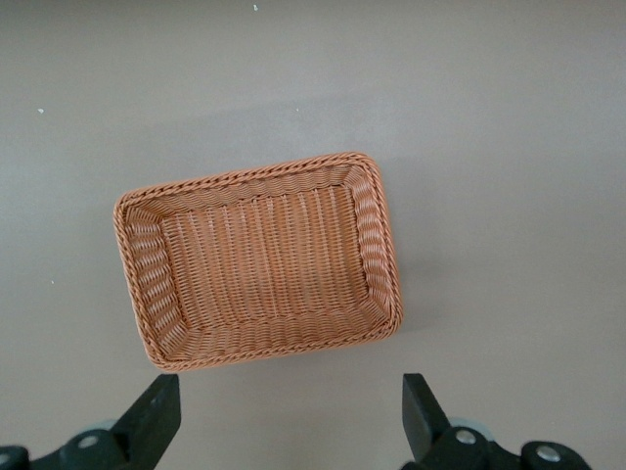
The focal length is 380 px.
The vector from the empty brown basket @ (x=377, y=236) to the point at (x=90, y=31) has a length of 18.8 inches.
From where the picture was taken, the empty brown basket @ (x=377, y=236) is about 19.3 inches away.
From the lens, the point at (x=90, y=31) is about 20.2 inches away.
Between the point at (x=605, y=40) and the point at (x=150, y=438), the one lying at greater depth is the point at (x=605, y=40).
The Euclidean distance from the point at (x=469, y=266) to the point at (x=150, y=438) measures 19.7 inches.
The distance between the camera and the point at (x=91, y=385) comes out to 22.5 inches.
